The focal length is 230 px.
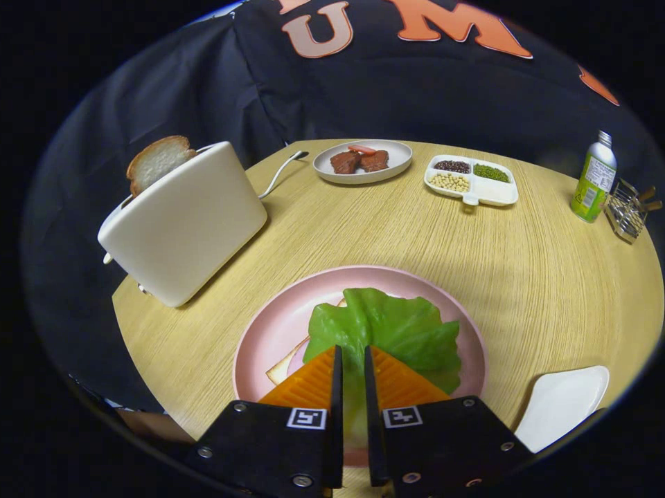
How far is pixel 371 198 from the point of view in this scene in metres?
0.349

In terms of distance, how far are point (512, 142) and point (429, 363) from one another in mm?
630

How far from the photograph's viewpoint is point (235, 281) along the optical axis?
0.296m

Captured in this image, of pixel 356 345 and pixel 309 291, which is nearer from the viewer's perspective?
pixel 356 345

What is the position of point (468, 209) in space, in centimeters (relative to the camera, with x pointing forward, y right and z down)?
(27.7, 19.1, -6.6)

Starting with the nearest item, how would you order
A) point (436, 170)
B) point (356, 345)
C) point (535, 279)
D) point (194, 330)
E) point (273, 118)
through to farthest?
point (356, 345) < point (535, 279) < point (194, 330) < point (436, 170) < point (273, 118)

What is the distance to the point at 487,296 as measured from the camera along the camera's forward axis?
182mm

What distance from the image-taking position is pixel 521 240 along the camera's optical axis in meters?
0.213

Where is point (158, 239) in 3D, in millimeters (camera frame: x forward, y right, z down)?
(213, -208, -15)

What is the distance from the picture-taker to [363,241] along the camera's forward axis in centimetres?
28.6

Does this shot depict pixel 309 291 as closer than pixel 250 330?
No

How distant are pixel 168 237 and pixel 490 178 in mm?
488

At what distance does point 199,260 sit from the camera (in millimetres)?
271

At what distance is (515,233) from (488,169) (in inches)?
7.47

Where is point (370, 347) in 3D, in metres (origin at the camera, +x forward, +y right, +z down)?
(0.129, 0.023, 0.071)

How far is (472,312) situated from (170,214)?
34.2 cm

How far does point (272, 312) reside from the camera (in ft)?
0.686

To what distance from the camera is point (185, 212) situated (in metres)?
0.230

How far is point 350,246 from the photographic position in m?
0.285

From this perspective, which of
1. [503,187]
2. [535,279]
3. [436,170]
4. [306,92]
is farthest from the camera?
[306,92]

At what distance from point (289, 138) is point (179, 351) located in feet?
3.444

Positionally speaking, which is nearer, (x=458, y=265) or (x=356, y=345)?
(x=356, y=345)

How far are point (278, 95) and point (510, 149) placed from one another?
3.045ft
